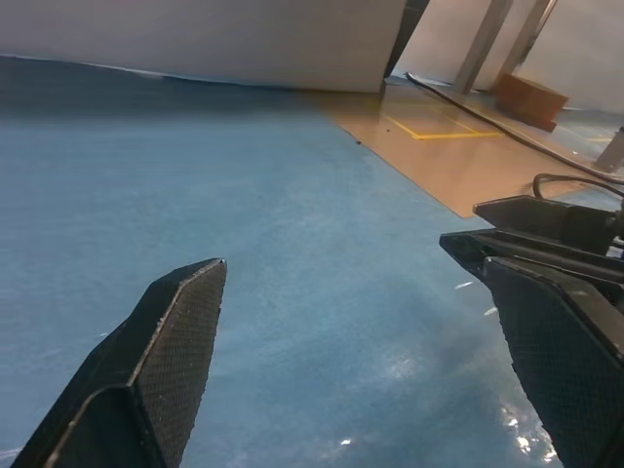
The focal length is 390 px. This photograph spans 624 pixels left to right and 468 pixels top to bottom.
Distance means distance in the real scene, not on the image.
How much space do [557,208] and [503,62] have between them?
746 millimetres

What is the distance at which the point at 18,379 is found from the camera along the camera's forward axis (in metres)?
0.150

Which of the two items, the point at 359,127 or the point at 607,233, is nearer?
the point at 607,233

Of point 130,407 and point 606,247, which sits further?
point 606,247

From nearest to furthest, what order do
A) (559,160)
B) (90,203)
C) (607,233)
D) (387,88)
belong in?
(607,233)
(90,203)
(559,160)
(387,88)

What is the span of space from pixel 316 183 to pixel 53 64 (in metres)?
0.333

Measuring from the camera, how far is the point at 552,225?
0.726ft

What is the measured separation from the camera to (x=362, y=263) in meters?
0.266

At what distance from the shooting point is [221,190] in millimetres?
299

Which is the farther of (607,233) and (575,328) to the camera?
(607,233)

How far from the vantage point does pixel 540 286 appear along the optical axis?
0.080m

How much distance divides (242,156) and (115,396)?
1.030 feet

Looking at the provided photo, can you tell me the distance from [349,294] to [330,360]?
5.3 centimetres

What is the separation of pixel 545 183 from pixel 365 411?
0.448 meters

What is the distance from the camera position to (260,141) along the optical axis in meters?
0.390

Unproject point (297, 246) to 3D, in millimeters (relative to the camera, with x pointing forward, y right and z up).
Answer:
(264, -11, -6)

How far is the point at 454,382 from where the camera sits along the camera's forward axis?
0.201 m

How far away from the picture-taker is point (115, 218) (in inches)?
9.55

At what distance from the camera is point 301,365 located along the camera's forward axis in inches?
7.38

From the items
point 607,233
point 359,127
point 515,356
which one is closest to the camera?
point 515,356

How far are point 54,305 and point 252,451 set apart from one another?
0.117 meters

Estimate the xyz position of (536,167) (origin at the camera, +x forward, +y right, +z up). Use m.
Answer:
(0.549, 0.321, 0.101)

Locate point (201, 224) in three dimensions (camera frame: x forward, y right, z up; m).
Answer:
(0.258, -0.075, 0.008)
